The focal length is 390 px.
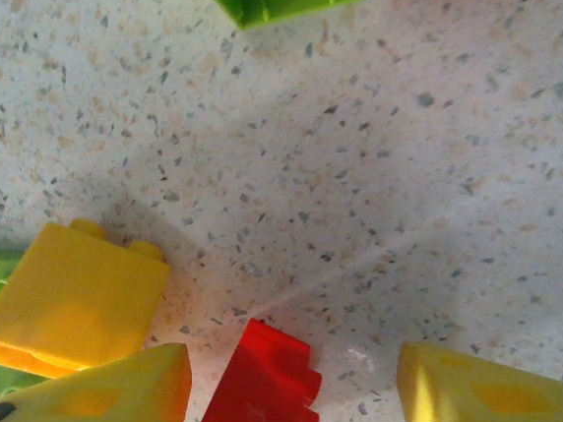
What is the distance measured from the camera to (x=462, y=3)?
0.088 meters

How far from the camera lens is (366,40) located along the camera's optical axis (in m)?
0.093

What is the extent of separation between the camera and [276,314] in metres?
0.108

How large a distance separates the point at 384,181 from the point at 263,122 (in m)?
0.034

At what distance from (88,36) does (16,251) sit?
0.066m

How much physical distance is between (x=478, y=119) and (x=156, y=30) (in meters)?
0.083

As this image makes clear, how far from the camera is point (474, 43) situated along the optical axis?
8.9 centimetres

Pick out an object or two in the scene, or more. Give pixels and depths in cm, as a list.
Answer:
- red brick (257,397): 8.2 cm
- yellow brick (70,299): 8.6 cm

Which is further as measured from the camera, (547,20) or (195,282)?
(195,282)

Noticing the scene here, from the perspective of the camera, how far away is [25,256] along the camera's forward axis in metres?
0.088

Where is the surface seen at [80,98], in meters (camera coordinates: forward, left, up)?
(0.105, 0.055, 0.030)

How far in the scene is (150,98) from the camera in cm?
10.3

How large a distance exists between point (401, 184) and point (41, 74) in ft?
0.330

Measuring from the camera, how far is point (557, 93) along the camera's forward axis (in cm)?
8.9

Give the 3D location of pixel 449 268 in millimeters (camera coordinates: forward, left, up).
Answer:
(99, -44, -15)

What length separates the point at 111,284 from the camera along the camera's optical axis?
0.091 metres
